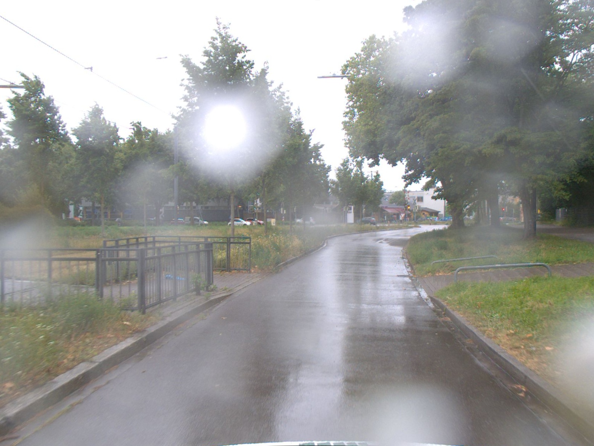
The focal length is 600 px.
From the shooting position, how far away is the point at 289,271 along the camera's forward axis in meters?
17.4

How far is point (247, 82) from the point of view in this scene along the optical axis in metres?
20.2

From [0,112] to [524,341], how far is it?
819 inches

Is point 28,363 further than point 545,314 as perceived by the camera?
No

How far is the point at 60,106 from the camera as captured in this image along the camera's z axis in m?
27.2

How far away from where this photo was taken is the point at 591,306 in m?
7.90

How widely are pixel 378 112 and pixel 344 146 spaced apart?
16.2 ft

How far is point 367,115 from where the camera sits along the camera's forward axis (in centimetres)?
4169

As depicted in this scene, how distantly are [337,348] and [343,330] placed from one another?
48.6 inches

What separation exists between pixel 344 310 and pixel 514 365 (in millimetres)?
4250

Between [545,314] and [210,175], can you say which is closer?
[545,314]

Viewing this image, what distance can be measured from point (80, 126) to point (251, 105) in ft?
51.1

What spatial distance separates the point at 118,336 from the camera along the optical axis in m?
7.16

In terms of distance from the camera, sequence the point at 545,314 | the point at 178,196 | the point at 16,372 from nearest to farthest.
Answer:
1. the point at 16,372
2. the point at 545,314
3. the point at 178,196

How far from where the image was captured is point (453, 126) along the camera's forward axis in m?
24.3

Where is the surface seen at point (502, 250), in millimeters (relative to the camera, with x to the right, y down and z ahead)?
(7099, 903, 20476)

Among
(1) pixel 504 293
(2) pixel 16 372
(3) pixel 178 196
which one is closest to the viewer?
(2) pixel 16 372

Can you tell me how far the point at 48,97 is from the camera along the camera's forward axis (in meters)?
26.9

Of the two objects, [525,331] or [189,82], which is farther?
[189,82]

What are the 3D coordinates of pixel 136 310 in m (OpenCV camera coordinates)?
(-2.33, 1.20, 8.76)

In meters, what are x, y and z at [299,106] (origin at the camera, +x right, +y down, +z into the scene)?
(0.15, -6.24, 33.60)

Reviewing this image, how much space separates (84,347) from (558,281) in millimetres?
8611

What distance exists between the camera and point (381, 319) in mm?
9412
